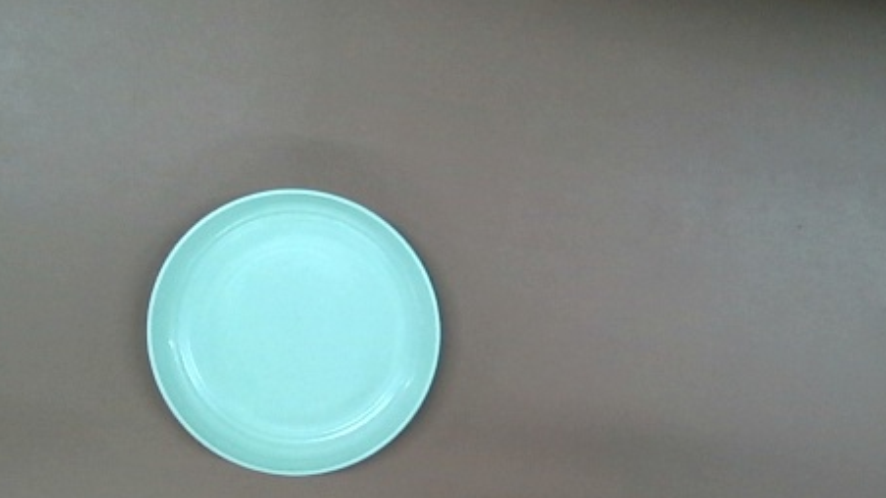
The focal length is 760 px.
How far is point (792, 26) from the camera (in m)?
0.55
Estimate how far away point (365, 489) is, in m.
0.56
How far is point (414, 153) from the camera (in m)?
0.54
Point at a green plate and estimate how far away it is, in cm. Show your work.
Location: (295, 334)
Edge pixels: (147, 332), (442, 332)
Apparent span = 442 − 147 = 295 px
Actual span ≈ 20.1 cm
Depth = focal length × actual span / apparent span = 760 × 20.1 / 295 = 51.8 cm
